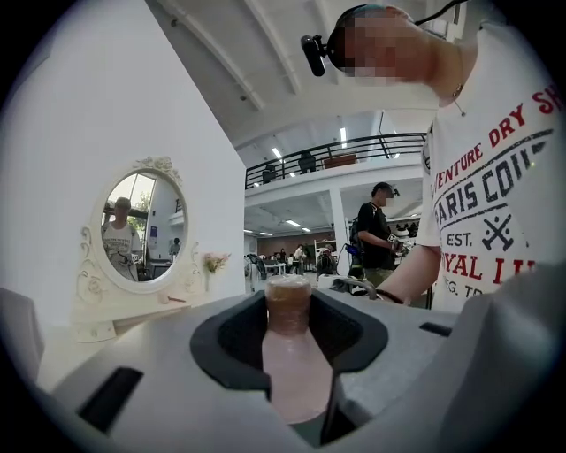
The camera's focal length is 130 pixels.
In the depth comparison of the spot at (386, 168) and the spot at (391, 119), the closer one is the spot at (386, 168).
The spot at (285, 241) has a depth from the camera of 5.92 m.
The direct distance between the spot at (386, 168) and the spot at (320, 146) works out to 1.85 m.
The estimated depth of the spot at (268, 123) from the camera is 4.07 m.
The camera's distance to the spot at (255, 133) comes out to 4.31 m.
